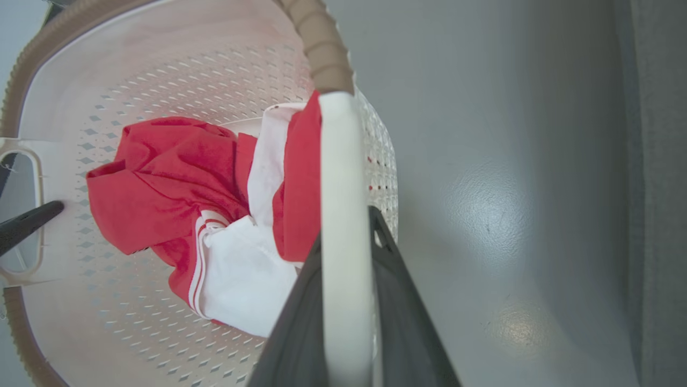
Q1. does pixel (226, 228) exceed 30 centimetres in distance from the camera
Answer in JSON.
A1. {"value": false}

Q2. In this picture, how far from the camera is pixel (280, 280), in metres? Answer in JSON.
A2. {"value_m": 0.171}

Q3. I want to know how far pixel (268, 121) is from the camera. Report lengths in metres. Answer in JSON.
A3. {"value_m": 0.181}

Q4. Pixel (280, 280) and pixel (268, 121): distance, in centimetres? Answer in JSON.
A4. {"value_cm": 10.8}

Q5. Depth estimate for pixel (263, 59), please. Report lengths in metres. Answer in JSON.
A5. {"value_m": 0.163}

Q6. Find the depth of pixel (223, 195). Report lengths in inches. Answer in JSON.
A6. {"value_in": 7.4}

